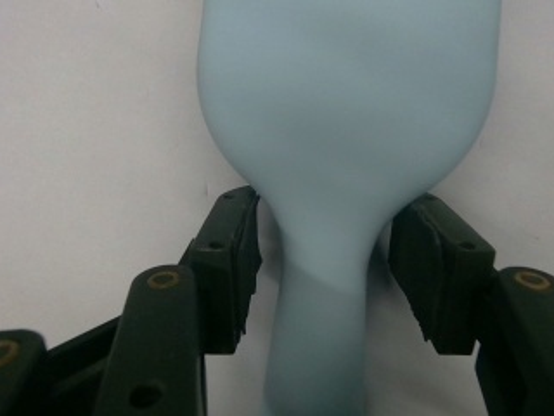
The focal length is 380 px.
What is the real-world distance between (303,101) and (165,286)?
0.04 metres

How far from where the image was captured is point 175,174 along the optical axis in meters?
0.12

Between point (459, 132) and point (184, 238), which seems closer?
point (459, 132)

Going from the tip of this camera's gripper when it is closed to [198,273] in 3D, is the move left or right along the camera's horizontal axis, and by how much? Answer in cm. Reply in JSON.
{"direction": "left", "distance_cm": 2.9}

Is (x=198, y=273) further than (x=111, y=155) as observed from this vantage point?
No

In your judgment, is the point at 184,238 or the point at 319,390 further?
the point at 184,238

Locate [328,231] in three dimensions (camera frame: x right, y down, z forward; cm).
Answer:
(1.1, 0.5, 8.1)

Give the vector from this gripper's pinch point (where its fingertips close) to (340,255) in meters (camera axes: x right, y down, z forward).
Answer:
(-0.001, 0.004, -0.030)

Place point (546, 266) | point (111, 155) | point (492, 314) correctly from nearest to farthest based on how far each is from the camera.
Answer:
1. point (492, 314)
2. point (546, 266)
3. point (111, 155)

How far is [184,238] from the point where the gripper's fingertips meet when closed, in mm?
45

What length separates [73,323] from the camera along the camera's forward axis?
12.2 cm

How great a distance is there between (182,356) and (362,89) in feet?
0.19

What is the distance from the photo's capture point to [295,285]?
0.08 metres

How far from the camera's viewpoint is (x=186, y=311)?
61mm

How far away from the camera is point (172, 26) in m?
0.13

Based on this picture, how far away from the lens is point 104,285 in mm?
123

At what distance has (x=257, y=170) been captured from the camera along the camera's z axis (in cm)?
8.0

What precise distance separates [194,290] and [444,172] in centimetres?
5.6

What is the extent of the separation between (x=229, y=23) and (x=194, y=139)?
0.189 feet

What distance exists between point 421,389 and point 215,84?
101mm

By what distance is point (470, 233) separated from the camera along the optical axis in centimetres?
7.4

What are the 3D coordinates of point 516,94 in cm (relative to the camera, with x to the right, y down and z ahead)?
(7.7, -3.6, 11.6)

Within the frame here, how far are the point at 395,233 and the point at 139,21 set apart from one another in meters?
0.11

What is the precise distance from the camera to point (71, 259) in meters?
0.12

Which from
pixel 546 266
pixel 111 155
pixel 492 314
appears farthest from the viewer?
pixel 111 155

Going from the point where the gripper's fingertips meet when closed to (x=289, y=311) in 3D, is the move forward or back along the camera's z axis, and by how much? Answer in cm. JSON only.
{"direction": "back", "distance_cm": 2.7}

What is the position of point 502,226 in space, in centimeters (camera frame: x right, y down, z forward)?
(6.9, 0.6, 11.1)
